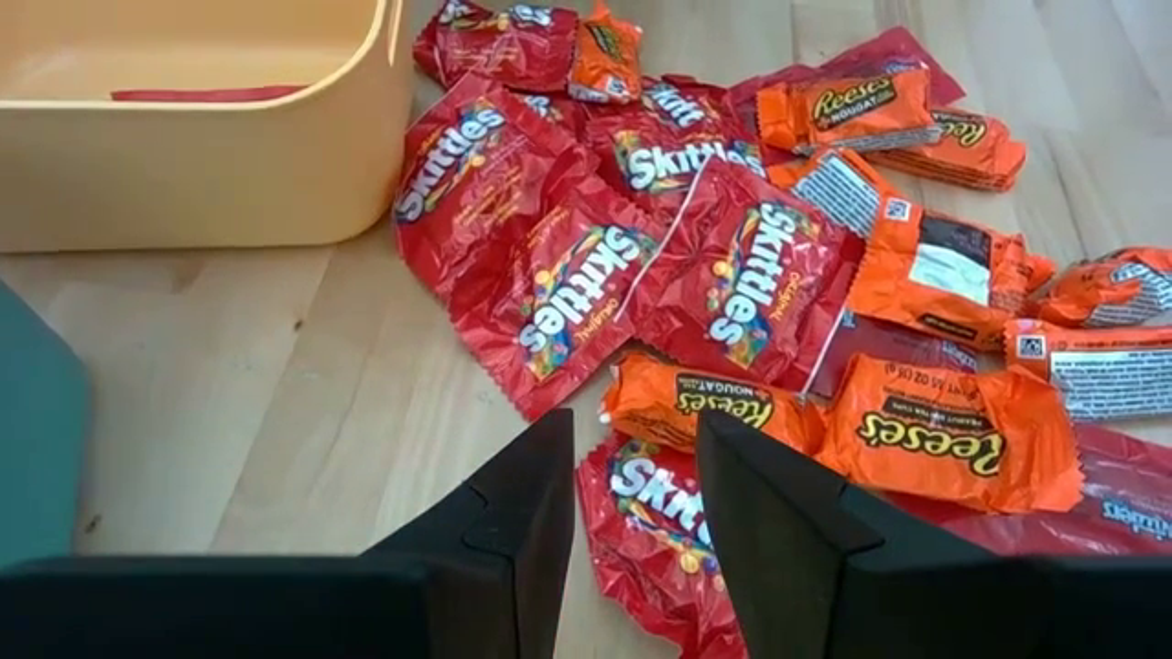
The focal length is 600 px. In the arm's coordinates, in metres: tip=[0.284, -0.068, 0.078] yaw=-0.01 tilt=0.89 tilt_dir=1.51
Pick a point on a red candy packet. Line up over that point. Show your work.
Red candy packet: pixel (652, 559)
Going straight down, the gripper lands at: (610, 535)
Gap right in the picture: about 0.012 m
Gap up in the picture: about -0.007 m
Picture right, in the arm's axes = (cos(yaw), sin(yaw)) = (cos(-0.01), sin(-0.01)) = (1.000, -0.010)
Picture up, in the arm's axes = (-sin(yaw), cos(yaw)) = (0.010, 1.000)
Move = gap right * picture right + gap up * picture up = 0.012 * (1.000, -0.010) + (-0.007) * (0.010, 1.000) = (0.012, -0.007) m
New position = tip + move = (0.284, -0.068) + (0.012, -0.007) = (0.296, -0.075) m
Length of the move = sqrt(0.012^2 + (-0.007)^2) = 0.014 m
Already lined up (within 0.02 m)? 0.014 < 0.02, so yes
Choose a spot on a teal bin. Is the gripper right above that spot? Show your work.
Teal bin: pixel (43, 372)
Going straight down, the gripper lands at: (610, 535)
Gap right in the picture: about -0.166 m
Gap up in the picture: about 0.038 m
Picture right, in the arm's axes = (cos(yaw), sin(yaw)) = (cos(-0.01), sin(-0.01)) = (1.000, -0.010)
Picture up, in the arm's axes = (-sin(yaw), cos(yaw)) = (0.010, 1.000)
Move = gap right * picture right + gap up * picture up = -0.166 * (1.000, -0.010) + 0.038 * (0.010, 1.000) = (-0.166, 0.040) m
New position = tip + move = (0.284, -0.068) + (-0.166, 0.040) = (0.118, -0.028) m
Length of the move = sqrt((-0.166)^2 + 0.040^2) = 0.171 m
Lined up (within 0.02 m)? 0.171 >= 0.02, so no
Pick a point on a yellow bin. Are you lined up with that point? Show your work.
Yellow bin: pixel (129, 174)
Going straight down, the gripper lands at: (610, 535)
Gap right in the picture: about -0.150 m
Gap up in the picture: about 0.095 m
Picture right, in the arm's axes = (cos(yaw), sin(yaw)) = (cos(-0.01), sin(-0.01)) = (1.000, -0.010)
Picture up, in the arm's axes = (-sin(yaw), cos(yaw)) = (0.010, 1.000)
Move = gap right * picture right + gap up * picture up = -0.150 * (1.000, -0.010) + 0.095 * (0.010, 1.000) = (-0.149, 0.097) m
New position = tip + move = (0.284, -0.068) + (-0.149, 0.097) = (0.135, 0.029) m
Length of the move = sqrt((-0.149)^2 + 0.097^2) = 0.178 m
Lined up (within 0.02 m)? 0.178 >= 0.02, so no
